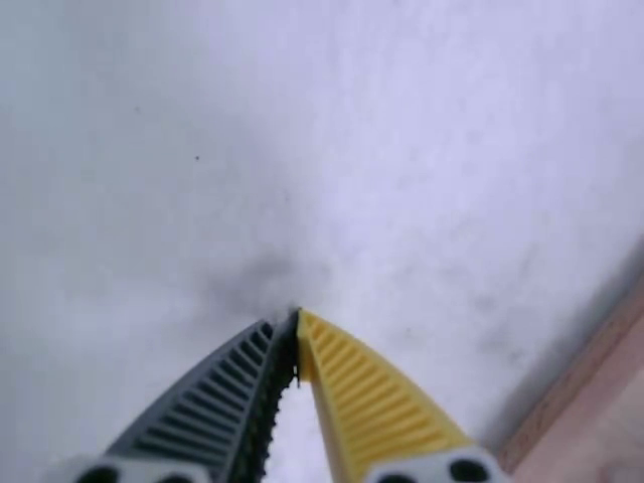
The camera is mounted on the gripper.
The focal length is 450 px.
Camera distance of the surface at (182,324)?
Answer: ~12.5 centimeters
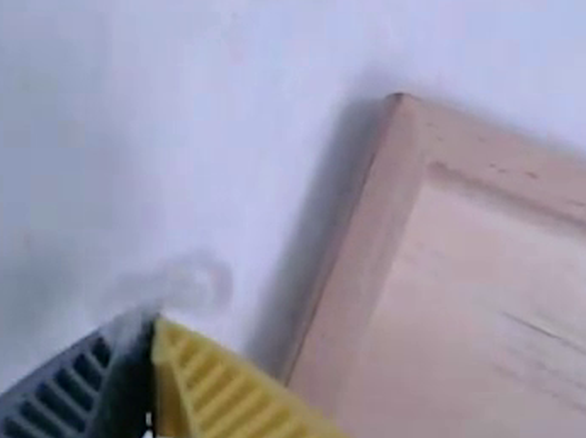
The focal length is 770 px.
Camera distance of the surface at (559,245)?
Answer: ~15.2 centimeters
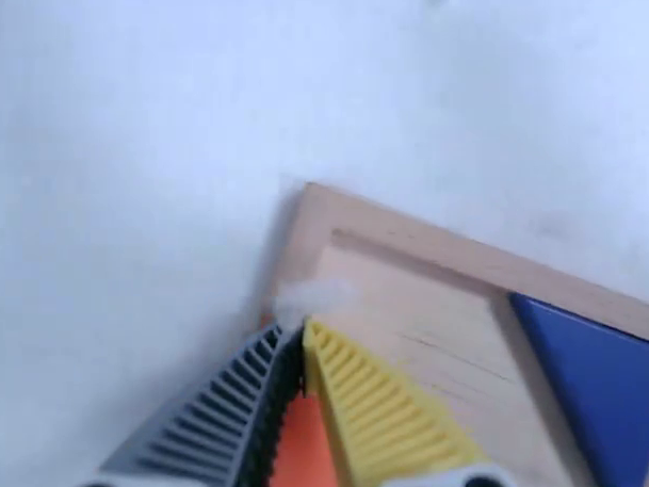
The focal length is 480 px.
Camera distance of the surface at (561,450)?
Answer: ~13.6 centimeters
